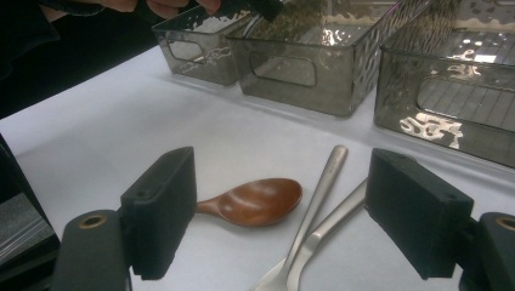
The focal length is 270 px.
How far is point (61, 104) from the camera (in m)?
0.437
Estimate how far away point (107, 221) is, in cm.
6.5
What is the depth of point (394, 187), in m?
0.083
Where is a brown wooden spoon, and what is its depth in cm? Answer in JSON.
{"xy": [256, 204], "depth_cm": 19.3}
